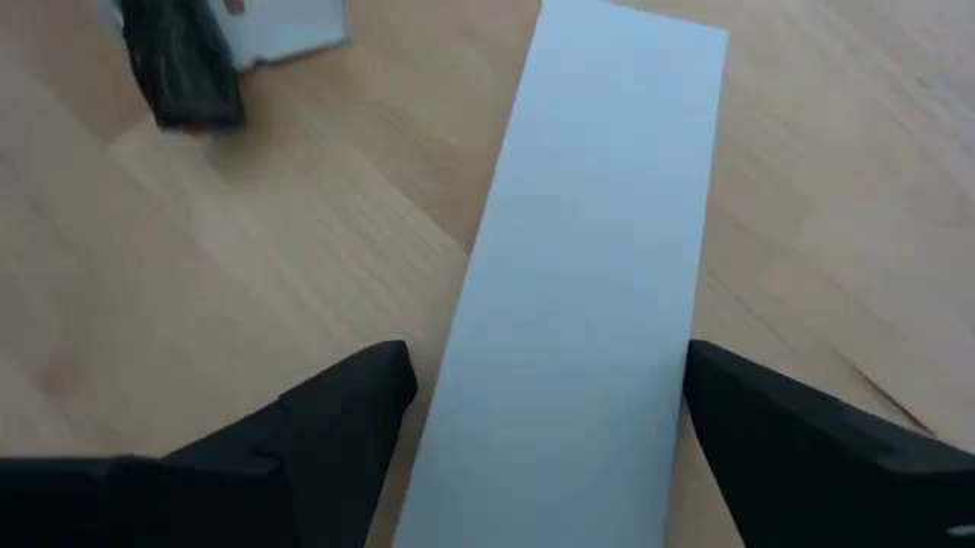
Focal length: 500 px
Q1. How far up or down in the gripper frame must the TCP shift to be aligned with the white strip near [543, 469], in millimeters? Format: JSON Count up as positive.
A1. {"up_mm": -14}

